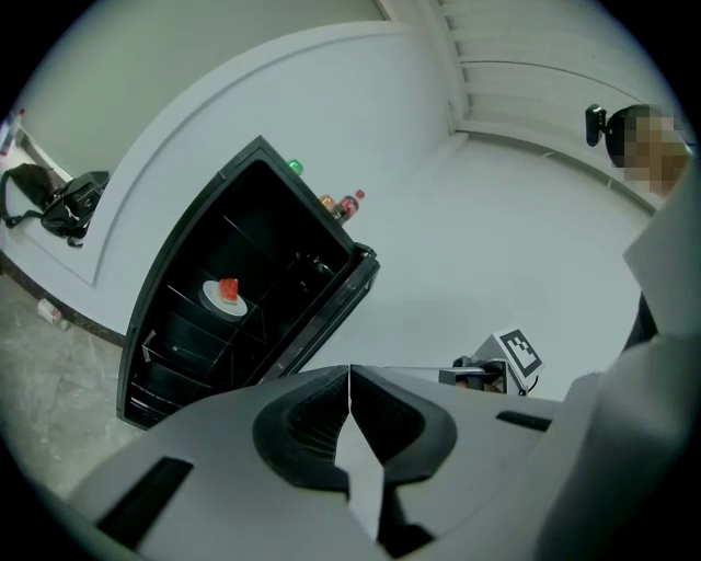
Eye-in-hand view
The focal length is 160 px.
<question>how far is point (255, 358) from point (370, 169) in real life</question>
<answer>Around 967 mm.</answer>
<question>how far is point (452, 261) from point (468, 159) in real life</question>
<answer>Around 976 mm.</answer>
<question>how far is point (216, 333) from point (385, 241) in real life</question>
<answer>Around 933 mm.</answer>
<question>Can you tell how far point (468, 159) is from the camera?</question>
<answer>Around 942 mm.</answer>
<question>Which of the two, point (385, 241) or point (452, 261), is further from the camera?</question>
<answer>Point (385, 241).</answer>
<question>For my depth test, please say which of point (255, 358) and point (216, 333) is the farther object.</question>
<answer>Point (216, 333).</answer>
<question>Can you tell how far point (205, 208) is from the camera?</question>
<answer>Around 240 mm.</answer>
